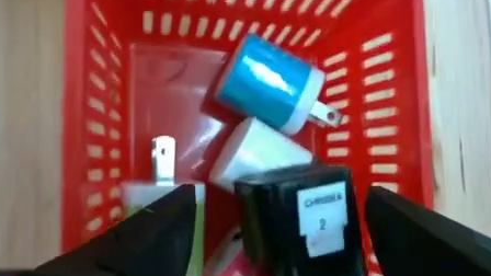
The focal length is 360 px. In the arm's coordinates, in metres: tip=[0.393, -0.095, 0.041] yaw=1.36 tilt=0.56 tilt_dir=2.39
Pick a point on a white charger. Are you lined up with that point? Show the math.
White charger: pixel (248, 149)
Where the gripper would land: (283, 199)
Offset right in the image: about -0.006 m
Offset up in the image: about 0.016 m
Image right, in the arm's axes = (cos(yaw), sin(yaw)) = (cos(1.36), sin(1.36)) = (0.209, 0.978)
Image up, in the arm's axes = (-sin(yaw), cos(yaw)) = (-0.978, 0.209)
Move = offset right * image right + offset up * image up = -0.006 * (0.209, 0.978) + 0.016 * (-0.978, 0.209) = (-0.017, -0.003) m
New position = tip + move = (0.393, -0.095) + (-0.017, -0.003) = (0.376, -0.098) m
Distance to move = sqrt((-0.017)^2 + (-0.003)^2) = 0.017 m
Lined up (within 0.02 m)? 0.017 < 0.02, so yes
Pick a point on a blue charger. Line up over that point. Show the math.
Blue charger: pixel (267, 79)
Where the gripper would land: (283, 199)
Offset right in the image: about 0.002 m
Offset up in the image: about 0.043 m
Image right, in the arm's axes = (cos(yaw), sin(yaw)) = (cos(1.36), sin(1.36)) = (0.209, 0.978)
Image up, in the arm's axes = (-sin(yaw), cos(yaw)) = (-0.978, 0.209)
Move = offset right * image right + offset up * image up = 0.002 * (0.209, 0.978) + 0.043 * (-0.978, 0.209) = (-0.042, 0.011) m
New position = tip + move = (0.393, -0.095) + (-0.042, 0.011) = (0.351, -0.084) m
Distance to move = sqrt((-0.042)^2 + 0.011^2) = 0.043 m
Lined up before moving (within 0.02 m)? 0.043 >= 0.02, so no
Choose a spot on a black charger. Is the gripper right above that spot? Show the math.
Black charger: pixel (301, 237)
Where the gripper would land: (283, 199)
Offset right in the image: about 0.000 m
Offset up in the image: about -0.009 m
Image right, in the arm's axes = (cos(yaw), sin(yaw)) = (cos(1.36), sin(1.36)) = (0.209, 0.978)
Image up, in the arm's axes = (-sin(yaw), cos(yaw)) = (-0.978, 0.209)
Move = offset right * image right + offset up * image up = 0.000 * (0.209, 0.978) + (-0.009) * (-0.978, 0.209) = (0.009, -0.002) m
New position = tip + move = (0.393, -0.095) + (0.009, -0.002) = (0.402, -0.097) m
Distance to move = sqrt(0.009^2 + (-0.002)^2) = 0.009 m
Lined up (within 0.02 m)? 0.009 < 0.02, so yes
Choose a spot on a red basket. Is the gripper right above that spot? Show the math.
Red basket: pixel (418, 105)
Where the gripper would land: (283, 199)
Offset right in the image: about 0.049 m
Offset up in the image: about 0.032 m
Image right, in the arm's axes = (cos(yaw), sin(yaw)) = (cos(1.36), sin(1.36)) = (0.209, 0.978)
Image up, in the arm's axes = (-sin(yaw), cos(yaw)) = (-0.978, 0.209)
Move = offset right * image right + offset up * image up = 0.049 * (0.209, 0.978) + 0.032 * (-0.978, 0.209) = (-0.021, 0.055) m
New position = tip + move = (0.393, -0.095) + (-0.021, 0.055) = (0.372, -0.040) m
Distance to move = sqrt((-0.021)^2 + 0.055^2) = 0.059 m
Lined up (within 0.02 m)? 0.059 >= 0.02, so no
